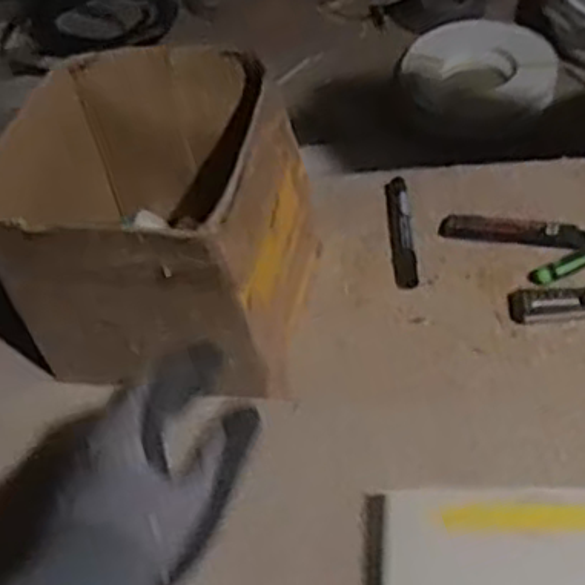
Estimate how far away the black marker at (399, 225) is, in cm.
81.2
